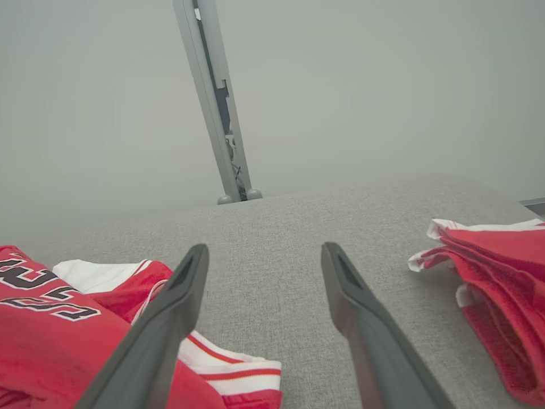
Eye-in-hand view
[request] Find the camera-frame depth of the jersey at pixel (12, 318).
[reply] 16.8 centimeters
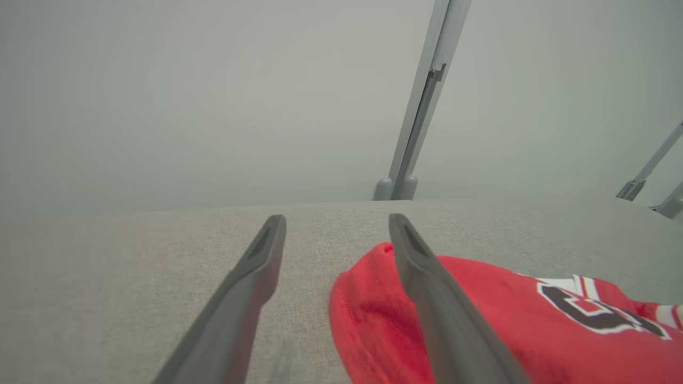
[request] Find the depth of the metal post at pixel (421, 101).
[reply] 56.4 centimeters
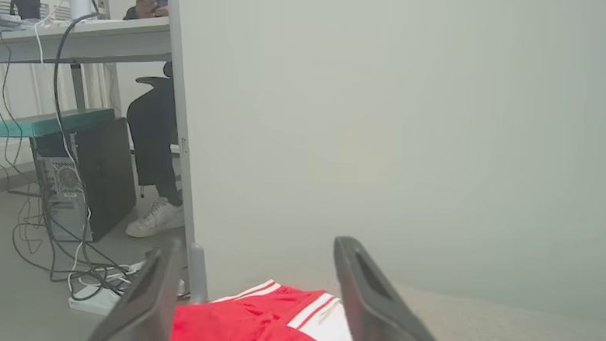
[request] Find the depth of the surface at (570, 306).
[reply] 71.8 centimeters
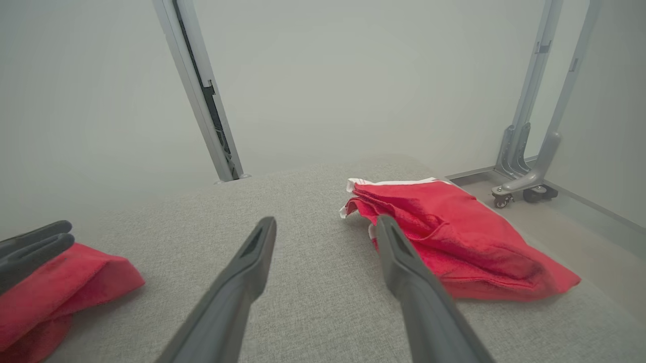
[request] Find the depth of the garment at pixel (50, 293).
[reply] 17.6 centimeters
